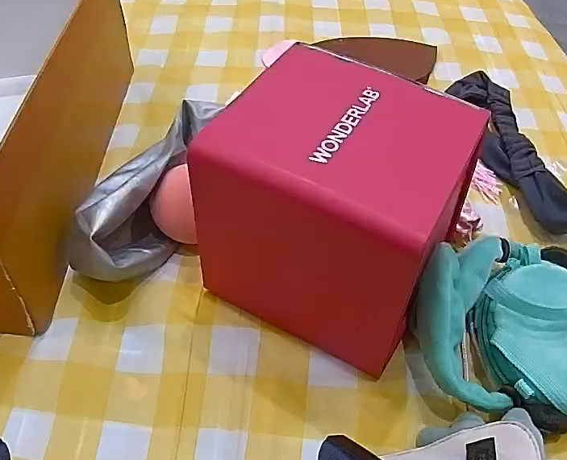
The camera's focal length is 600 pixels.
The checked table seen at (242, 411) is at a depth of 12.0in.
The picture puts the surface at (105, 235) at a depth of 13.1in.
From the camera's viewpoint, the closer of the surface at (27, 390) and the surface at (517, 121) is the surface at (27, 390).
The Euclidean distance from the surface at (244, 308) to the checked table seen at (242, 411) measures 2.5in.
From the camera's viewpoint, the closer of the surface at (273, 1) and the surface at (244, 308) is the surface at (244, 308).
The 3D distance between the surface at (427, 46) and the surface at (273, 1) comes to 6.8in.
